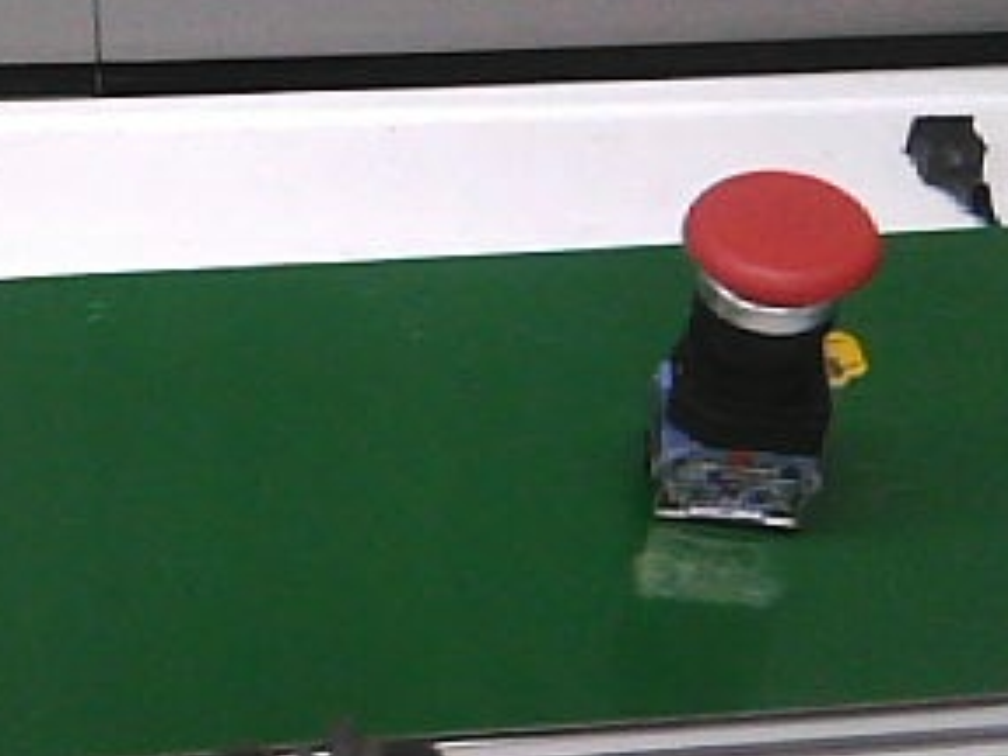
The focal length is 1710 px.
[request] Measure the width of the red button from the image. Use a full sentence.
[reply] A gripper closing on the red button needs an opening of about 3.7 cm.
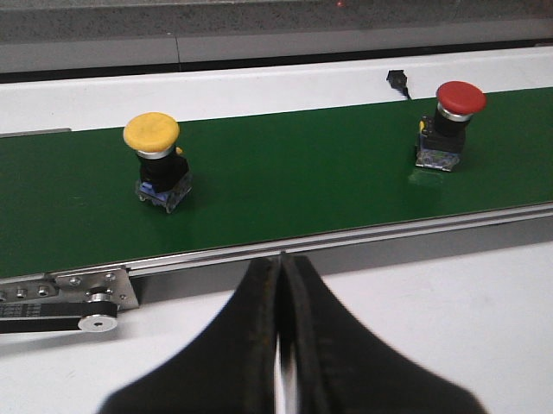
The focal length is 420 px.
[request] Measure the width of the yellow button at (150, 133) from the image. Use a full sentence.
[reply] A gripper closing on the yellow button at (150, 133) needs an opening of about 3.7 cm.
